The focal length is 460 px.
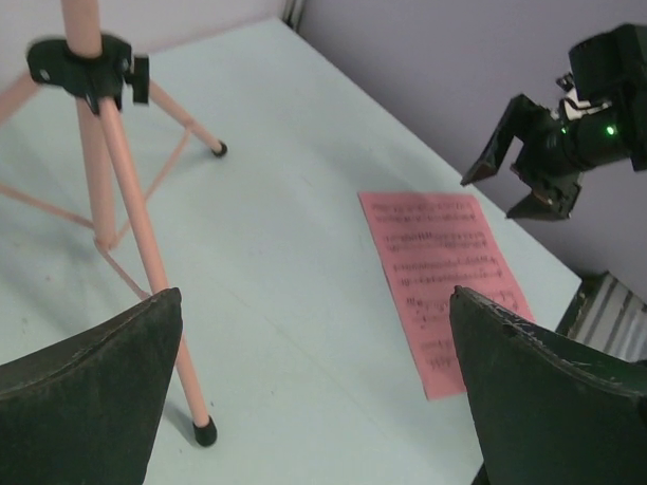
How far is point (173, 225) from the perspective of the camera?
53.6 cm

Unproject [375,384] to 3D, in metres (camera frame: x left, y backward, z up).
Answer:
(-0.059, -0.511, -0.159)

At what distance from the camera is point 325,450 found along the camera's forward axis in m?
0.45

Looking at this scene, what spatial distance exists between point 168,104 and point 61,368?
1.230ft

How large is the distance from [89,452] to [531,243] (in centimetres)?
74.4

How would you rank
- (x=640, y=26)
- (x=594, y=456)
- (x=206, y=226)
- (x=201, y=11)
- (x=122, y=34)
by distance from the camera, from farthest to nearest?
(x=201, y=11)
(x=122, y=34)
(x=206, y=226)
(x=640, y=26)
(x=594, y=456)

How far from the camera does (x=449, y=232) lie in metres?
0.68

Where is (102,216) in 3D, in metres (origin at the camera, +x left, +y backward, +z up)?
(0.199, -0.406, 0.024)

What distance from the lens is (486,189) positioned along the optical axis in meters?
0.78

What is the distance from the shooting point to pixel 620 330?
681 mm

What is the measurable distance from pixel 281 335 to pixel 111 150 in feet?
0.92

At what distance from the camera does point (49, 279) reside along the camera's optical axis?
455 millimetres

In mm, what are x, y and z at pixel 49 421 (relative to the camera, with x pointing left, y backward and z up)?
(46, -76, -30)

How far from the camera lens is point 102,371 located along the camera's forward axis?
94 millimetres

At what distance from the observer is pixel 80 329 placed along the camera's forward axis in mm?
441

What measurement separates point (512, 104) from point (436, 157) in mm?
232

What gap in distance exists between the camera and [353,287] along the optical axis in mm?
570

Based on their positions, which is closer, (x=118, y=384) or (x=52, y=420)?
(x=52, y=420)

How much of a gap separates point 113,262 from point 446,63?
591 millimetres

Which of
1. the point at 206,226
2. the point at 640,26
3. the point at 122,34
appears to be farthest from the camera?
the point at 122,34

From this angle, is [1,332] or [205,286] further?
[205,286]

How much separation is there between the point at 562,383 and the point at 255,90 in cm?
70.0
